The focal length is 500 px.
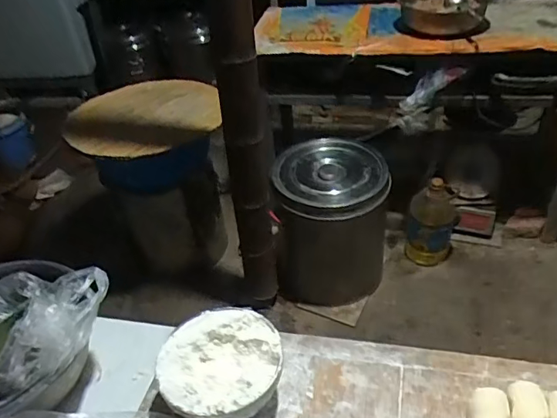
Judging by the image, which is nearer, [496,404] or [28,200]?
[496,404]

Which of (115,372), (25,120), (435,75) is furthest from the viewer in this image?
(25,120)

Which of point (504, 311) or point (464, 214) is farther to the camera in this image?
point (464, 214)

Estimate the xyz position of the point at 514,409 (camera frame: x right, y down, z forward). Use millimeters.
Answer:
(252, 214, 537)

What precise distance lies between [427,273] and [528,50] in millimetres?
836

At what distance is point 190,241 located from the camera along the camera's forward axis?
6.033ft

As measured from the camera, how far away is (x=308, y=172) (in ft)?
5.318

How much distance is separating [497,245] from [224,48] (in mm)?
1348

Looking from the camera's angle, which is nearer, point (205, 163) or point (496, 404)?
point (496, 404)

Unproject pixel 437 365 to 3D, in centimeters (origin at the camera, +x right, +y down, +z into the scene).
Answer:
(19.5, 19.2, 61.8)

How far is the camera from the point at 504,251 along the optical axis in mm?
1959

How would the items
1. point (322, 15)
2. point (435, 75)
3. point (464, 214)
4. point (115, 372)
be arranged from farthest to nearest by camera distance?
point (464, 214), point (322, 15), point (435, 75), point (115, 372)

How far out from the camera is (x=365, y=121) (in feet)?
8.867

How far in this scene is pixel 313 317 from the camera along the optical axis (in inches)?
69.40

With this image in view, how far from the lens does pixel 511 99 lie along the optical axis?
1654mm

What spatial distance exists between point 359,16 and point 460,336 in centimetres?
111.4

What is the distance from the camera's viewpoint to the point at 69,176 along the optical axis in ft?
8.411

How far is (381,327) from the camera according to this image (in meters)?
1.729

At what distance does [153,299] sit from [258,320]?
1.278 meters

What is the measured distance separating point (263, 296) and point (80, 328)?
1.297 metres

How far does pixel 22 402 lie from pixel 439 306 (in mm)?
1480

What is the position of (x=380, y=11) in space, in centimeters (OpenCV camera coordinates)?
(34.2, -66.1, 168.3)

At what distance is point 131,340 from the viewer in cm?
72.2
